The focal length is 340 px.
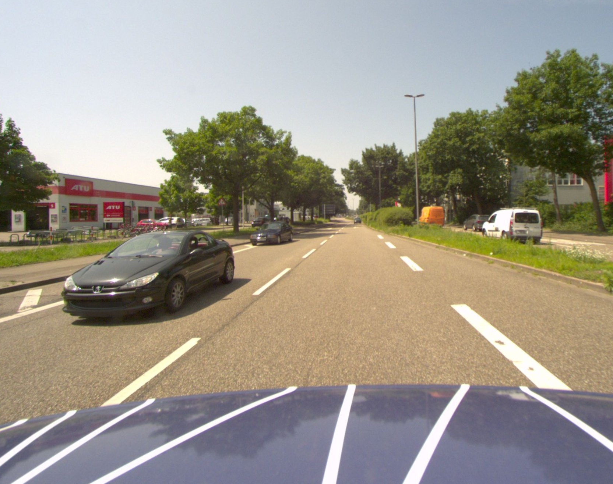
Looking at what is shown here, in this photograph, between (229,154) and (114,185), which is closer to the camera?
(229,154)

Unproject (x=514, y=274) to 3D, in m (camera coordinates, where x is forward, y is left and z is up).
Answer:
(8.15, -5.45, -0.85)

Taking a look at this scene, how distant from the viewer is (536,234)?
45.7 feet

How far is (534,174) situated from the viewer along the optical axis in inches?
1608

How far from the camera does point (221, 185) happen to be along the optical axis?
2779 centimetres

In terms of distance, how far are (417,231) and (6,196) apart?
24548 millimetres

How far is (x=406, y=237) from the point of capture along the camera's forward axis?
20.2 meters

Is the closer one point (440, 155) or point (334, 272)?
point (334, 272)

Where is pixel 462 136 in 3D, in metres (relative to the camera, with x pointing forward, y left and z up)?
(41.23, -20.87, 13.99)

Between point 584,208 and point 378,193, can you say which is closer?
point 584,208

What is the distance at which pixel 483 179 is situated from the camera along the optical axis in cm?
4496

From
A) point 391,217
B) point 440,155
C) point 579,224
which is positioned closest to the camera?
point 391,217

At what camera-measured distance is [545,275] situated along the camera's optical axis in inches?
282

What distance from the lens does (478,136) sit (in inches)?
1527

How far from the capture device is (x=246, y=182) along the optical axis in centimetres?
3247

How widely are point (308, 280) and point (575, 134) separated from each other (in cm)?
2131

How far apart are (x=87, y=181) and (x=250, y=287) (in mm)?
48440

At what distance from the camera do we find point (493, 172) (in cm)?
3970

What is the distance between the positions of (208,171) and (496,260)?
23003 mm

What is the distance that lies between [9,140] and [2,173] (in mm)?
2138

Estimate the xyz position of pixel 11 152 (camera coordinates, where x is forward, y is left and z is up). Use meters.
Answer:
(23.51, 18.18, 5.75)

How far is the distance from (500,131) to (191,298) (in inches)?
973

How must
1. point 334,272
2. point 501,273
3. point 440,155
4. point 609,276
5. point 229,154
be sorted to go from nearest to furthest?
point 609,276
point 501,273
point 334,272
point 229,154
point 440,155
